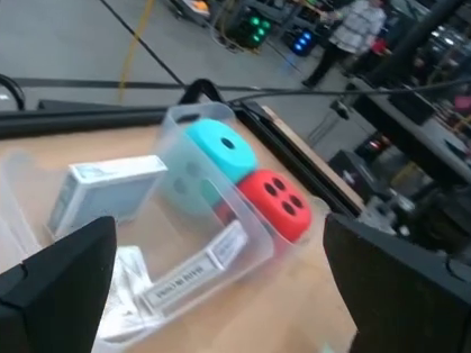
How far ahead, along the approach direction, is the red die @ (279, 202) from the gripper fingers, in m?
Around 0.230 metres

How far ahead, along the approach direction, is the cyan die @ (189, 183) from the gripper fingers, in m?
Around 0.246 metres

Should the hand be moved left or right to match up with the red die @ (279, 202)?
Right

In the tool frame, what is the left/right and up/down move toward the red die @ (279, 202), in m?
Right by 0.083 metres, down by 0.104 metres

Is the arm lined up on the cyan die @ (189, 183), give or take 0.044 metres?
No

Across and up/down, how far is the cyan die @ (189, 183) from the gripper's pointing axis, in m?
Left by 0.005 metres, down by 0.090 metres

